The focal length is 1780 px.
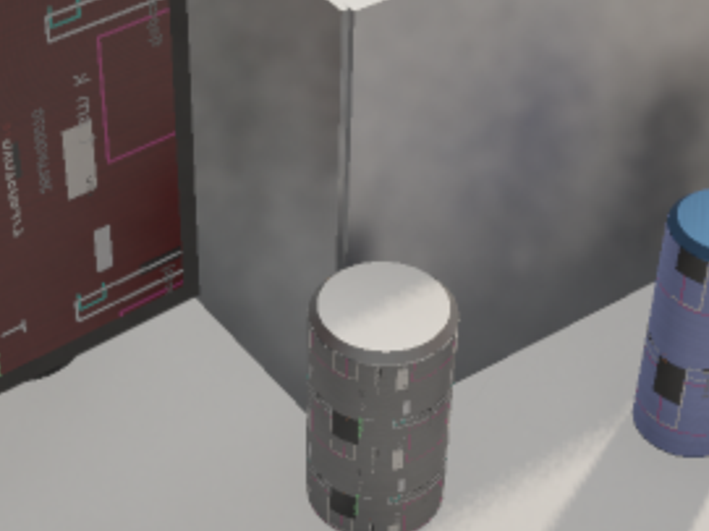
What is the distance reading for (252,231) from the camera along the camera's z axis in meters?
0.867

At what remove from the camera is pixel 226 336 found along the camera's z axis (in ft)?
3.077

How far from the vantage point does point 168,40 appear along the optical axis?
2.362ft

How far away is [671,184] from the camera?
932 millimetres

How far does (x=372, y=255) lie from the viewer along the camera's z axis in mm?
813

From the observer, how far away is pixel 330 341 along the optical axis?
76.3 centimetres

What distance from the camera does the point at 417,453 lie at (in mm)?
799

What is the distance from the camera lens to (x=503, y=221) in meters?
0.860

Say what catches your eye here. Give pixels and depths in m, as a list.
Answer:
- can [378,398]: 0.769 m
